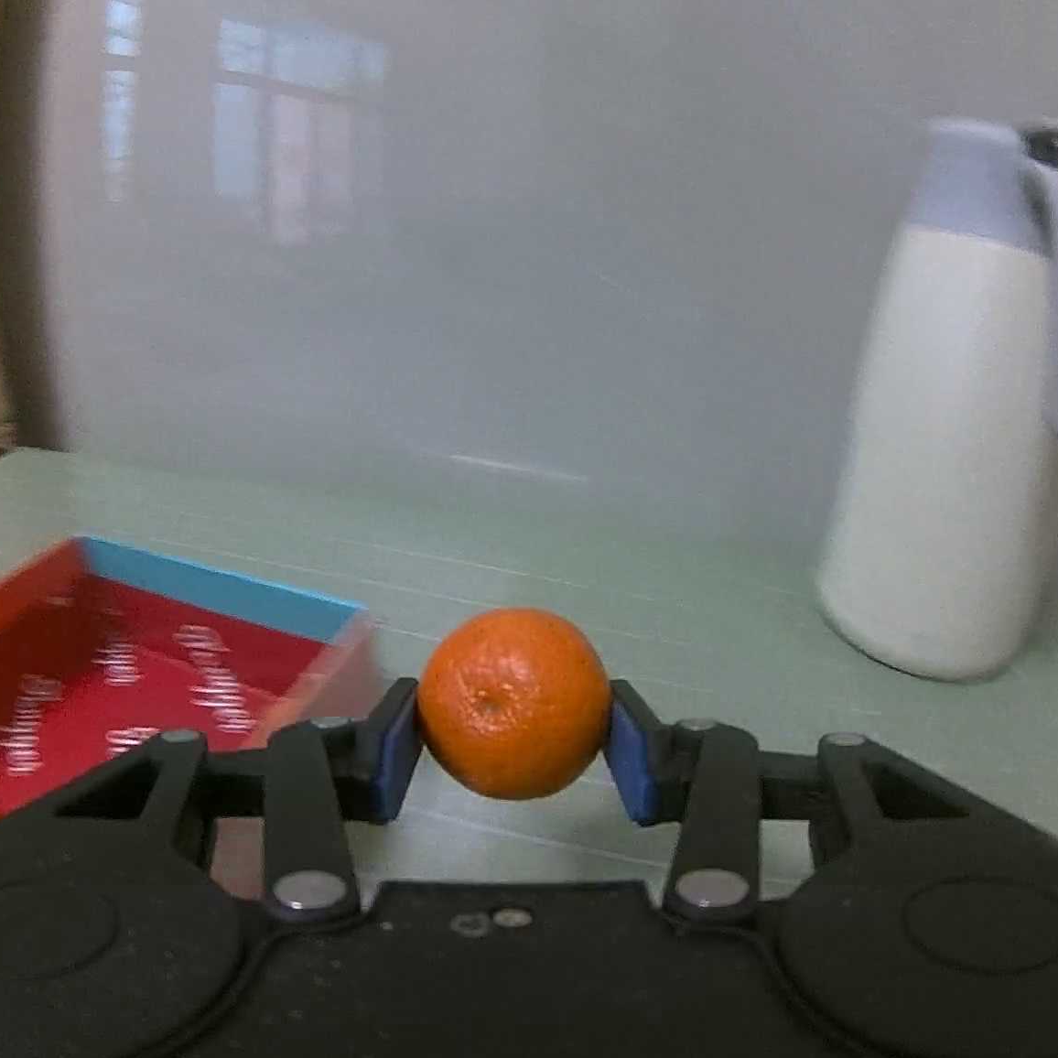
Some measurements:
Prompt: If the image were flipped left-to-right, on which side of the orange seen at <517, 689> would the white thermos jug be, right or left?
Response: Left

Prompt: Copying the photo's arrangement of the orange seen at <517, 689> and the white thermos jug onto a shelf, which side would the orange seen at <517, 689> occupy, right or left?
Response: Left

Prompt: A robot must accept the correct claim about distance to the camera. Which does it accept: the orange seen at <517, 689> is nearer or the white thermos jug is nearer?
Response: The orange is nearer

